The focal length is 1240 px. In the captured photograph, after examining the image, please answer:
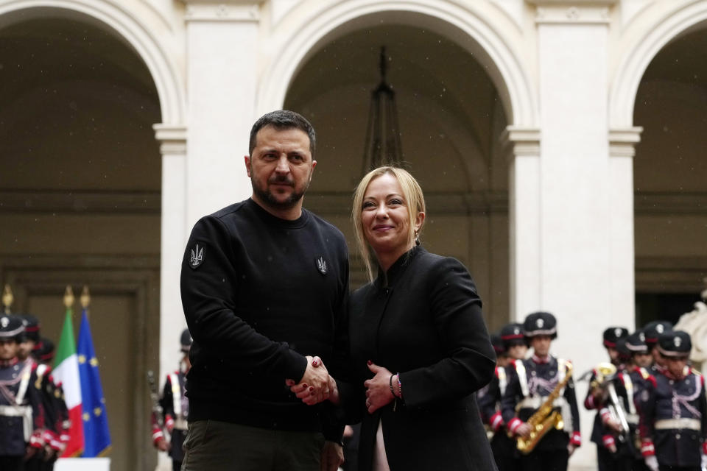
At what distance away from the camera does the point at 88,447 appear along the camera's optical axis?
567 inches

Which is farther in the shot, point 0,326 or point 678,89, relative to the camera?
point 678,89

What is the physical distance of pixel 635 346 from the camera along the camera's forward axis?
13.0m

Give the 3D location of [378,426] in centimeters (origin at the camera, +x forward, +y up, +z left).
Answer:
(428, -66, -9)

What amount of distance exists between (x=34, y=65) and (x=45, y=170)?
70.9 inches

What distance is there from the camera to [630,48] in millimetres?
14562

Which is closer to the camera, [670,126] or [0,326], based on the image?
[0,326]

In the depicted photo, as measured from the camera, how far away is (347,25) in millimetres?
14828

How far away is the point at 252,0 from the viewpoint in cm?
1424

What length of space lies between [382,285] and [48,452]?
8571 mm

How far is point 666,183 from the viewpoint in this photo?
20.0 meters

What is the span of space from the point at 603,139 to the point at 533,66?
46.8 inches

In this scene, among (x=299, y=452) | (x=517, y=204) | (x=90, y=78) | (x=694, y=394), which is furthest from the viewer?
(x=90, y=78)

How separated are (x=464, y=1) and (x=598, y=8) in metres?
1.57

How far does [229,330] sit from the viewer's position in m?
4.04

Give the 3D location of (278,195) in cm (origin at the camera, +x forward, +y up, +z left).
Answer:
(429, 14, 26)

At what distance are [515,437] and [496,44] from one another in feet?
16.1

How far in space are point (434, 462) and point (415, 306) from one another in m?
0.53

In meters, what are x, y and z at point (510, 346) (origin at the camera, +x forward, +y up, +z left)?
(13.36, -1.20, -1.70)

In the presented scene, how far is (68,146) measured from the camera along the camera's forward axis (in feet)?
65.2

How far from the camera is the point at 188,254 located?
4195 millimetres

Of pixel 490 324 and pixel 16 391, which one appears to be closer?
pixel 16 391

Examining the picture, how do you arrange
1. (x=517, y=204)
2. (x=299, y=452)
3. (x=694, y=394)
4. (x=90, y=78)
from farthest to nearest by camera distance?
1. (x=90, y=78)
2. (x=517, y=204)
3. (x=694, y=394)
4. (x=299, y=452)
